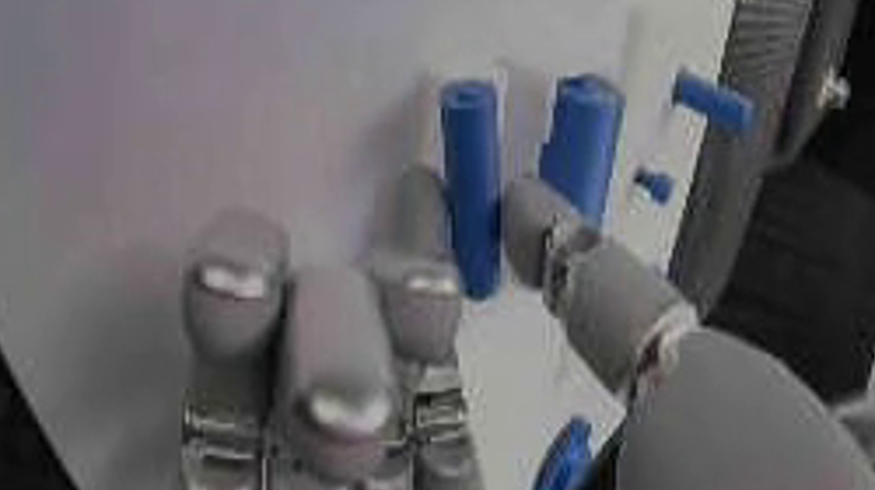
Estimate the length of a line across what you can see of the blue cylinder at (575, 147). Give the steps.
Actual size: about 2.3 cm
Opposite edges: (546, 142), (615, 155)
Apparent size = sqrt((615 - 546)^2 + (155 - 142)^2) = 70 px
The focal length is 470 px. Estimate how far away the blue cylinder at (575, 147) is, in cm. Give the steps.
Depth = focal length * actual size / apparent size = 470 * 2.3 / 70 = 15.4 cm
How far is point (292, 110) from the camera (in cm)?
9.6
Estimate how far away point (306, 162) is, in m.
0.104
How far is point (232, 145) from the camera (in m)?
0.089
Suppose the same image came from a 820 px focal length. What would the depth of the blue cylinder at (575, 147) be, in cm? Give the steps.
Depth = focal length * actual size / apparent size = 820 * 2.3 / 70 = 26.9 cm
